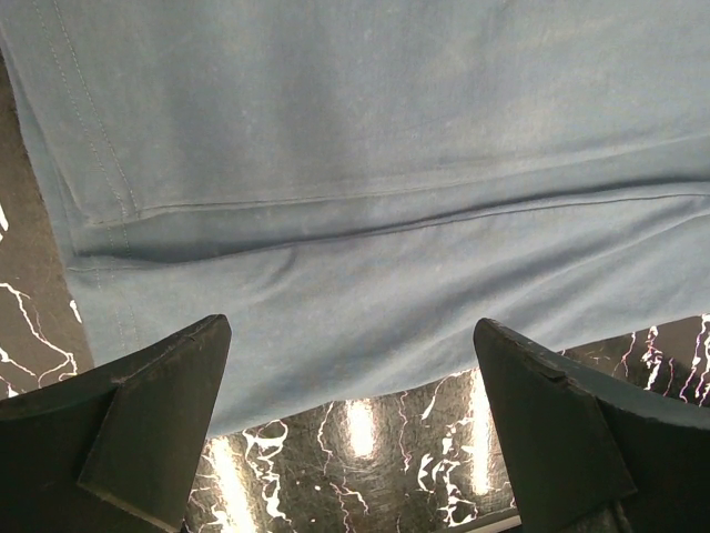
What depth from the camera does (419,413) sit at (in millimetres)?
287

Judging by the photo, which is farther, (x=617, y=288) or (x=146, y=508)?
(x=617, y=288)

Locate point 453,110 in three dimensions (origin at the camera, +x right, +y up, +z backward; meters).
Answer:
(0.048, 0.080, -0.215)

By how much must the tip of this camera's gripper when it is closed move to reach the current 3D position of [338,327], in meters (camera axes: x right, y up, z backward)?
(-0.008, -0.013, -0.095)

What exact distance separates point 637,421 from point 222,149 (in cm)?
18.4

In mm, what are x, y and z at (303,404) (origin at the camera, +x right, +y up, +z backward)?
(-31, -79, -254)

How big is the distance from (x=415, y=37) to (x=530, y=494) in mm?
188

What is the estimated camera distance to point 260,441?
0.863ft

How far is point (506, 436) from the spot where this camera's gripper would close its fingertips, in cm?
5.9

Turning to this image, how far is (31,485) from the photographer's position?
0.205 feet

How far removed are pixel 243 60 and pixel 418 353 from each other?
18.3cm

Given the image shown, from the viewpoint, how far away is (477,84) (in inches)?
8.37

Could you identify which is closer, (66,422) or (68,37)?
(66,422)

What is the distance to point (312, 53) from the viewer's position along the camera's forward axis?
0.190 meters

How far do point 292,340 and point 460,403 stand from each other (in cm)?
12.9

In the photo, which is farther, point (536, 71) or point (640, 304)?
point (640, 304)

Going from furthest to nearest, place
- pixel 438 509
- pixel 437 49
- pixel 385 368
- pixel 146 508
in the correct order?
pixel 438 509 > pixel 385 368 > pixel 437 49 > pixel 146 508

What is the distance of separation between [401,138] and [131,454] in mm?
177

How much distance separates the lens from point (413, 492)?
12.35 inches

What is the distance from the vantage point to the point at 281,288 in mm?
227

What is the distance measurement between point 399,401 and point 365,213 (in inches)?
5.03

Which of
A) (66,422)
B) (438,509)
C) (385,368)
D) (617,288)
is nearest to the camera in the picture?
(66,422)

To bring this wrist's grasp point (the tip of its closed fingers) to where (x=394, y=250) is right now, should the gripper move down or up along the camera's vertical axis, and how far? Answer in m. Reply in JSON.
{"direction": "up", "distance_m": 0.030}

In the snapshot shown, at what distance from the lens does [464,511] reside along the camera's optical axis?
0.336 meters

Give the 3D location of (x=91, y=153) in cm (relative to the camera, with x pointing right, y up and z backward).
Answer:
(-11.3, 5.0, -18.3)

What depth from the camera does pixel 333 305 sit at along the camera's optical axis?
23.9cm

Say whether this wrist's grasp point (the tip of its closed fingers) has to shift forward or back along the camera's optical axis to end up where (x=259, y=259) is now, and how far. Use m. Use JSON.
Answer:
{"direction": "forward", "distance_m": 0.070}
